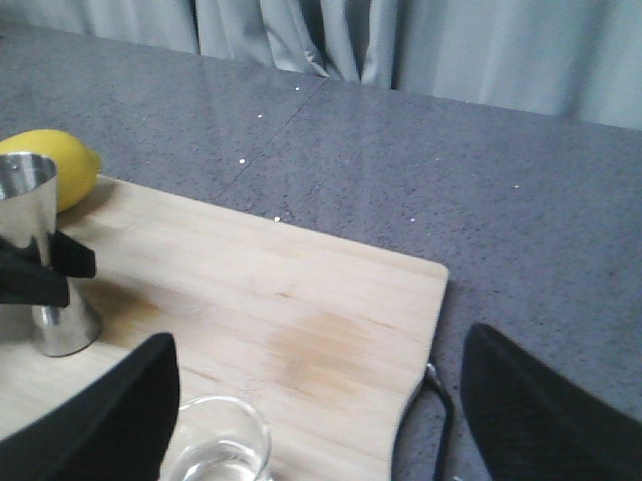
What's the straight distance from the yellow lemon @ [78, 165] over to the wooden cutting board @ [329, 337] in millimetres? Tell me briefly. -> approx 238 mm
